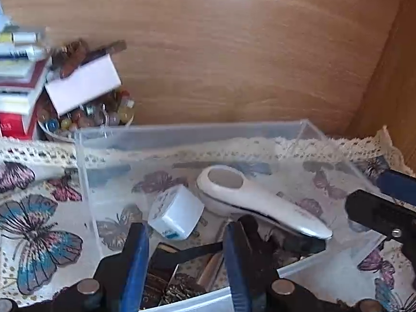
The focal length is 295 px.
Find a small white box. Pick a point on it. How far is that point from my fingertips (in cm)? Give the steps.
Where the fingertips would meet: at (188, 233), depth ~ 13.1 cm
Small white box: at (176, 212), depth ~ 22.3 cm
Forward = object depth - fingertip depth = 22.3 - 13.1 = 9.2 cm
Right of the fingertips ~ -0.9 cm
Down from the fingertips ~ 0.8 cm
Distance = sqrt(forward**2 + right**2 + down**2) = sqrt(9.2**2 + (-0.9)**2 + 0.8**2) = 9.3 cm
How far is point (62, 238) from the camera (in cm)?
21.9
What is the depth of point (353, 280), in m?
0.24
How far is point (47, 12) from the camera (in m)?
0.27
